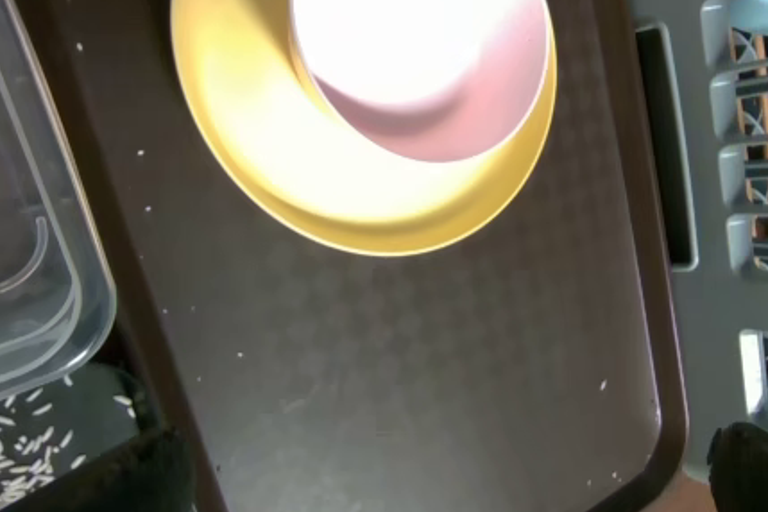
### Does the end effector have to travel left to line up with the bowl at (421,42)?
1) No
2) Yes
2

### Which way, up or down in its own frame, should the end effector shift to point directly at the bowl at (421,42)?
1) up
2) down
1

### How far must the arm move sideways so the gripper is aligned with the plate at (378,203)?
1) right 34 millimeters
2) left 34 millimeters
2

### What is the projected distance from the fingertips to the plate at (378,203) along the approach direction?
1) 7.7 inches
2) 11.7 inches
1

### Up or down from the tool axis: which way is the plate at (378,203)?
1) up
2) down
2

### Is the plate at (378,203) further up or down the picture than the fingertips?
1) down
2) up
2

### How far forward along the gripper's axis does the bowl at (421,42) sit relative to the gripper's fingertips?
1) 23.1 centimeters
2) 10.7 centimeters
1

